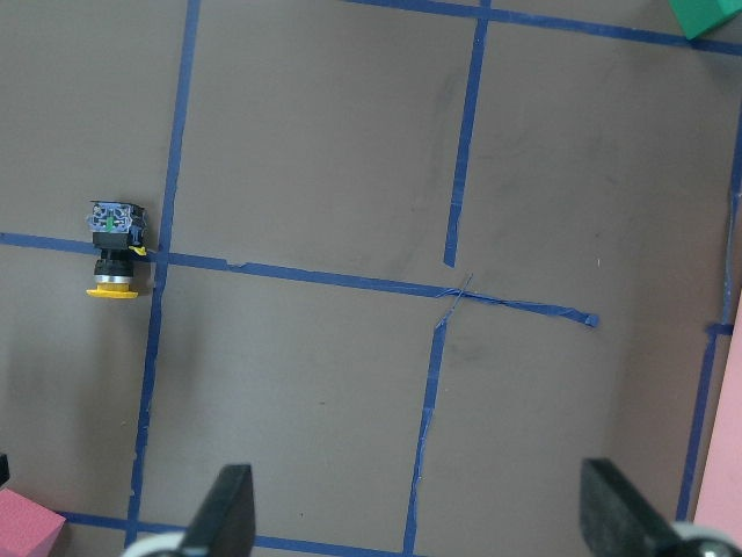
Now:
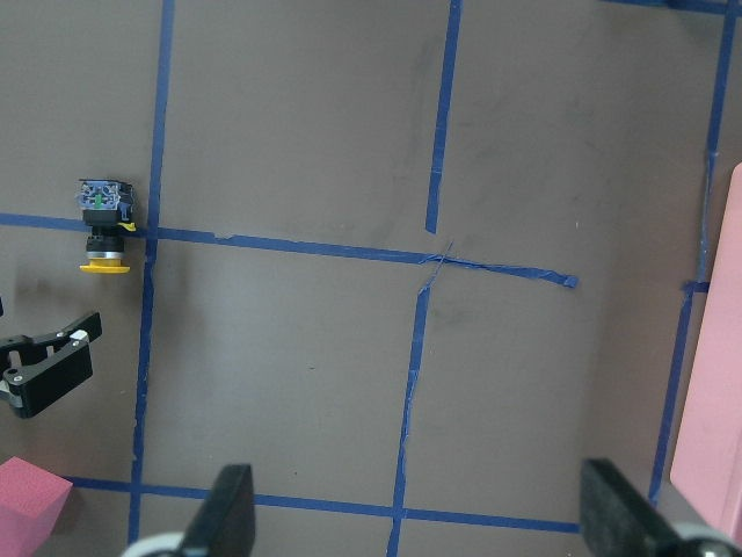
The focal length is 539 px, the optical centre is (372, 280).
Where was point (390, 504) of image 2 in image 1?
[399, 550]
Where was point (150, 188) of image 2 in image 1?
[162, 212]
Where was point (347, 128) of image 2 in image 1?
[366, 157]
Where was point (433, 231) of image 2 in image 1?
[451, 264]
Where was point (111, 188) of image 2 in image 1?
[124, 211]
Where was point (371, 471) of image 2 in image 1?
[381, 514]
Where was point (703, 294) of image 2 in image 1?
[727, 336]
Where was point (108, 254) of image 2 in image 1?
[116, 278]
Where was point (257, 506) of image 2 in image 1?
[260, 548]
